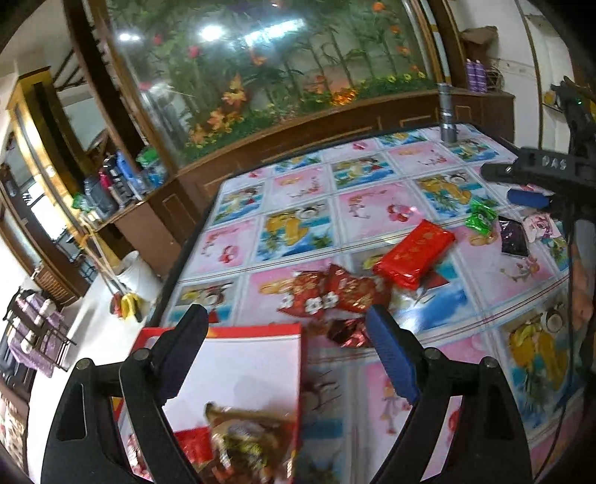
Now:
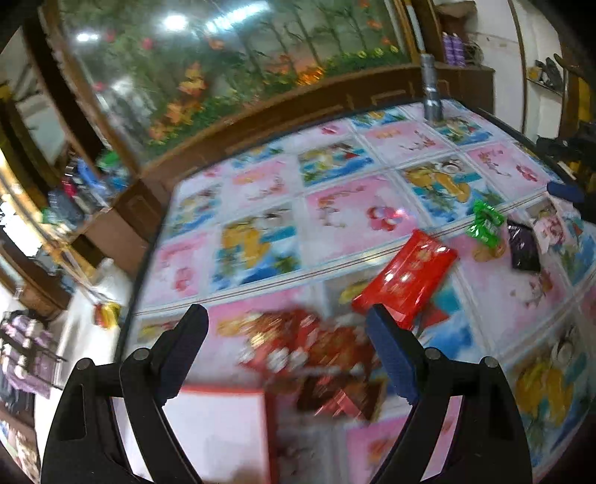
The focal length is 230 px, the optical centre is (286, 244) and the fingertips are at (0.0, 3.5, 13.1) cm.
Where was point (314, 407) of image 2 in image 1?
[340, 343]
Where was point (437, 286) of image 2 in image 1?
[438, 259]
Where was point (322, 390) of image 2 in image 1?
[348, 328]
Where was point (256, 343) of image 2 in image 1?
[295, 292]
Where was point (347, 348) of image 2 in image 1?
[369, 293]
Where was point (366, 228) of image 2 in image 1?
[385, 219]
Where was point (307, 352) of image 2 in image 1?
[338, 295]
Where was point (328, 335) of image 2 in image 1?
[354, 283]
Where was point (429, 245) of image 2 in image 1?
[433, 229]
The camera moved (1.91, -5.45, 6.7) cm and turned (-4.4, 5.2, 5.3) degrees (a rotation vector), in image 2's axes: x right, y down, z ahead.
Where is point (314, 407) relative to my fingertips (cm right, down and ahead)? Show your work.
In image 1: (340, 343)
Lens distortion: too large to triangulate
Depth: about 14.8 cm
Right of the camera: about 2.2 cm
Down from the camera: about 13.0 cm
From the fingertips = (right, down, depth) - fingertips = (2.2, 13.0, 14.8) - (0.0, 3.5, 13.1) = (2.2, 9.5, 1.7) cm
Would the fingertips close on that exact spot? no
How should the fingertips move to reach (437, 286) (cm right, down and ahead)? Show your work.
In image 1: (438, 259)
Lens distortion: too large to triangulate
Depth: about 17.1 cm
Right of the camera: about 13.4 cm
Down from the camera: about 3.7 cm
From the fingertips = (right, down, depth) - fingertips = (13.4, 3.7, 17.1) - (0.0, 3.5, 13.1) = (13.4, 0.2, 4.0) cm
Would the fingertips close on that exact spot? no
